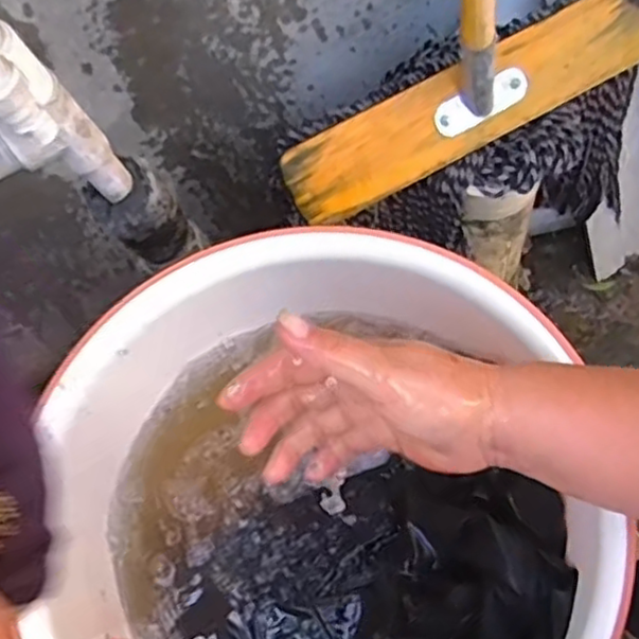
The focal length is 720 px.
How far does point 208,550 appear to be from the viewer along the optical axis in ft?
1.64

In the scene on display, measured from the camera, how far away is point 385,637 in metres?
0.44

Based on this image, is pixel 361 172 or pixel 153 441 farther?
pixel 361 172

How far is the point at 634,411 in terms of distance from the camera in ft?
1.01

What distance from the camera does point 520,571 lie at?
41.2cm

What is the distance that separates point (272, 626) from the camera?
1.552ft

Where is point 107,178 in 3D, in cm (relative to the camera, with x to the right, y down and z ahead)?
(-14.1, -9.3, 53.9)

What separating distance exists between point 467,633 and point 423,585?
42 millimetres

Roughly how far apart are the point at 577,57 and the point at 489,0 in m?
0.16

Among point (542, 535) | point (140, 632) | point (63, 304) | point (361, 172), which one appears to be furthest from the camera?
point (63, 304)

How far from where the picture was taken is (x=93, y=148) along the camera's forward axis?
1.654ft

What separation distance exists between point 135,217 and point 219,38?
0.680 ft

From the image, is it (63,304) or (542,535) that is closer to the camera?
(542,535)

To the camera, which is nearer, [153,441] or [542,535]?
[542,535]

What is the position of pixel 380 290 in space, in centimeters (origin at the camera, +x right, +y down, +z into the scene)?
(4.9, -1.9, 54.9)

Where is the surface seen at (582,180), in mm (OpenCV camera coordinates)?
(303, -157, 804)

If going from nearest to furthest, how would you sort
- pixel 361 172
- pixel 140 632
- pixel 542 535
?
pixel 542 535
pixel 140 632
pixel 361 172

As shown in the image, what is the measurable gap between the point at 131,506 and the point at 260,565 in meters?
0.10

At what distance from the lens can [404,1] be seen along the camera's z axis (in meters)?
0.79

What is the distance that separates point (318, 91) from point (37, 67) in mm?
408

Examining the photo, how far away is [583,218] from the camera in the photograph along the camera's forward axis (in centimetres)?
85.7

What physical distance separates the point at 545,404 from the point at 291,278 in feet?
0.92

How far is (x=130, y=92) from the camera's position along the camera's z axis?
2.207 feet
